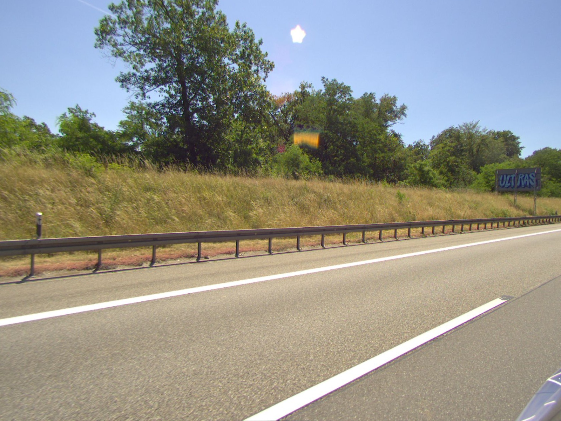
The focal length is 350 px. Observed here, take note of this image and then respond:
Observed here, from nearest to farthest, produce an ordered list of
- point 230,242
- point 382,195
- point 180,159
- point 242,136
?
point 230,242
point 382,195
point 180,159
point 242,136

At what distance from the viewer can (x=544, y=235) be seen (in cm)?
1847

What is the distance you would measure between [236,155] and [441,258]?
66.1ft

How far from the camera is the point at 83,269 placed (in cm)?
818

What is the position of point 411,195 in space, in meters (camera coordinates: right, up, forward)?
(9.08, 0.97, 24.20)

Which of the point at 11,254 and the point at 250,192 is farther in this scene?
the point at 250,192

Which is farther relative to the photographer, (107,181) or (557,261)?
(107,181)

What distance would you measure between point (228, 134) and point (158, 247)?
819 inches

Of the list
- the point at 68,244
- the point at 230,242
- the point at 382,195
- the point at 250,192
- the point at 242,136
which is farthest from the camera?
the point at 242,136

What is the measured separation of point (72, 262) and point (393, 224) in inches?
526

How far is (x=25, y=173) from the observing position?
36.9 ft

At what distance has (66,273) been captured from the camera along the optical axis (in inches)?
307

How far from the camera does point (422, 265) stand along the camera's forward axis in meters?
8.91

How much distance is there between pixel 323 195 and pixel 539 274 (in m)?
12.3

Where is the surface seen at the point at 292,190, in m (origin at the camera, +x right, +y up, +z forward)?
(0.62, 1.03, 18.66)

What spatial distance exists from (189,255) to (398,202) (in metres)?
15.8

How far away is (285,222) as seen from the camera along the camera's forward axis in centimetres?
1466

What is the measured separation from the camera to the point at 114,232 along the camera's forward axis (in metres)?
10.5

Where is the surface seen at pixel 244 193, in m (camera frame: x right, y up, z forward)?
(-1.69, 0.78, 16.32)

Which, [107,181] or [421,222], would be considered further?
[421,222]

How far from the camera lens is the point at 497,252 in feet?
38.3

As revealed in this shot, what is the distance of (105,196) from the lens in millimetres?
11328

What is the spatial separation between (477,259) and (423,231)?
921 centimetres
